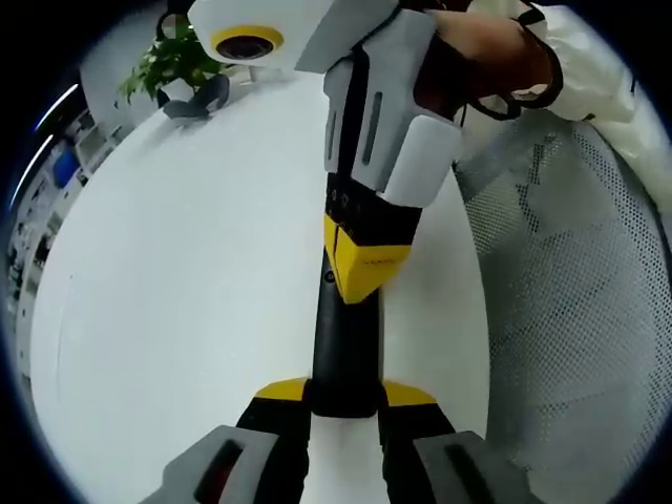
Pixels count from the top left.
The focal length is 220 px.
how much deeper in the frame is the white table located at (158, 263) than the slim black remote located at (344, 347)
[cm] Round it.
Roughly 4 cm

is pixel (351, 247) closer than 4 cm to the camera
No

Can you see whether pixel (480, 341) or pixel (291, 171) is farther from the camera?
Pixel (291, 171)

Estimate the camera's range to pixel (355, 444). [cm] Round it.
Roughly 10 cm

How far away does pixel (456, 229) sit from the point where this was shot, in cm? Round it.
Roughly 18 cm

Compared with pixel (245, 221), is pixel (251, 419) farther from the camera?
No

